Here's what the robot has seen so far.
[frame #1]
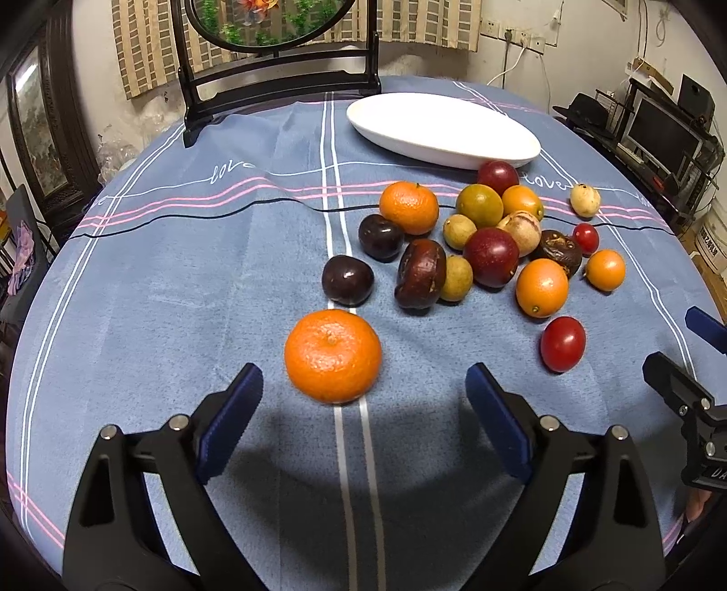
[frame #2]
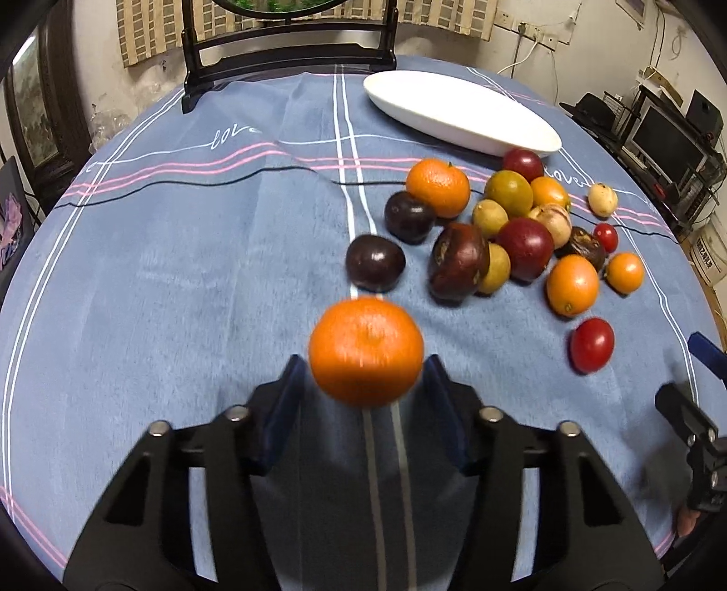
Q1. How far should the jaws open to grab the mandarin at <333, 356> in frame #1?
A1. I'd say 4.4 cm.

